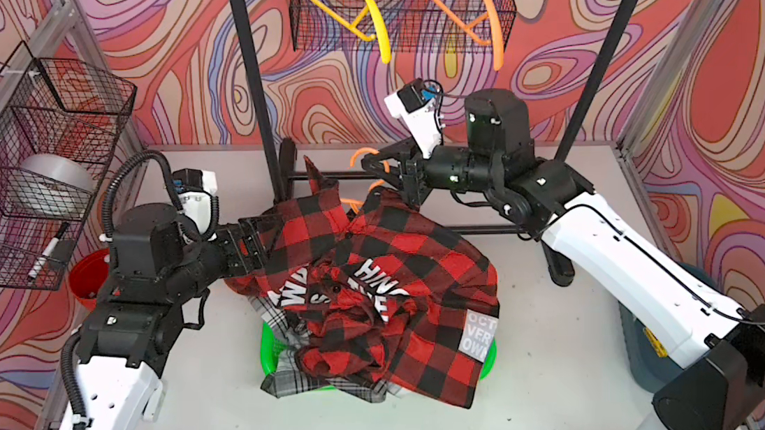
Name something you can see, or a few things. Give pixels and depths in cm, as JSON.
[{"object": "grey tape roll", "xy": [61, 185], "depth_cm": 71.3}]
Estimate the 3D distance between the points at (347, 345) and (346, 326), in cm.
2.6
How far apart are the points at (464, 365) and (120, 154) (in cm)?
91.5
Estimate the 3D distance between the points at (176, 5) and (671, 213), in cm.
111.0
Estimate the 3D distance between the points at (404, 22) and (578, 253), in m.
0.661
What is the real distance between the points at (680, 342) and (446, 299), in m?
0.382
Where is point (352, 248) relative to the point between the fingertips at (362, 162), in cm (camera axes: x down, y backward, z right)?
12.3, -4.9, -1.5
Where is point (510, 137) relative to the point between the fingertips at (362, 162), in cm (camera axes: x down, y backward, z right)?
-1.8, 15.3, 16.0
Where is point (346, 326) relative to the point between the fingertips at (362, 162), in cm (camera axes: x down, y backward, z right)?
23.5, -3.2, -2.3
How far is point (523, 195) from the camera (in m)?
0.549
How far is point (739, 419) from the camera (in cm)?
46.3
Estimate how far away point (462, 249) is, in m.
0.718
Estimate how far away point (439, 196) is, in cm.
66.5
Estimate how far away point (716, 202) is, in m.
0.964
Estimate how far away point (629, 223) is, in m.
1.098
